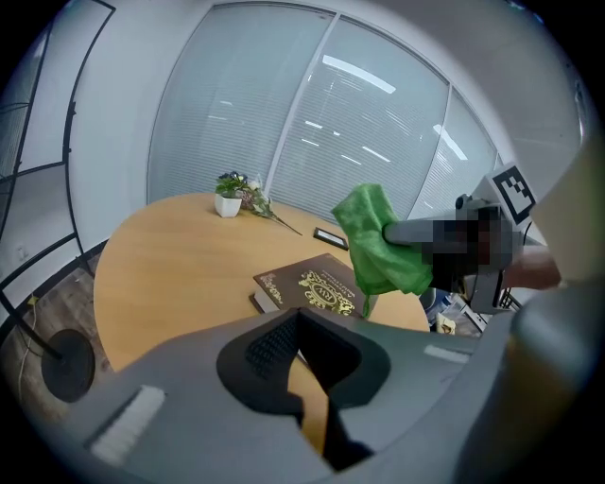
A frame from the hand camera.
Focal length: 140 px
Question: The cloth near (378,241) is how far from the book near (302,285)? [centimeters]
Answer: 12.5

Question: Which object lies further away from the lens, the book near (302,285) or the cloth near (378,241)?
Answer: book

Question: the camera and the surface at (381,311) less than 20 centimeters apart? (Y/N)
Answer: N

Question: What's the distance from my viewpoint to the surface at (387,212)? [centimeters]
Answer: 15.5

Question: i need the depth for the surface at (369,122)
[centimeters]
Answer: 72.2

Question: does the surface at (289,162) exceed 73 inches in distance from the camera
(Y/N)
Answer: N

